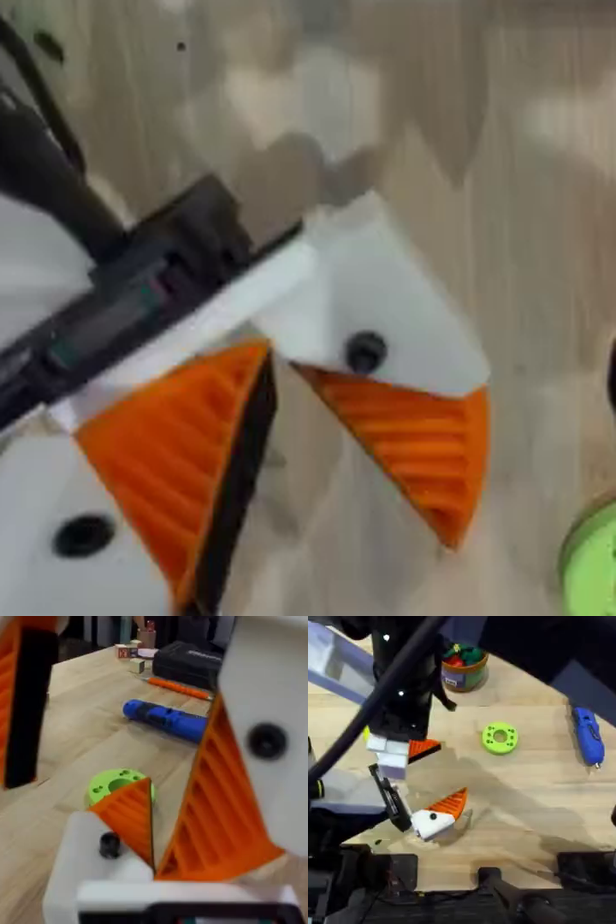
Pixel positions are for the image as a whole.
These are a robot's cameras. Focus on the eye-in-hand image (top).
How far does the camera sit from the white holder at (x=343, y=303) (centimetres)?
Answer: 19.0
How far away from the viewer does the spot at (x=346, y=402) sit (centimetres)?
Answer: 21.3
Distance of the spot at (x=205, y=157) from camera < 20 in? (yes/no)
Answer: Yes
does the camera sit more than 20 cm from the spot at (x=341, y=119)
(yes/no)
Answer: Yes
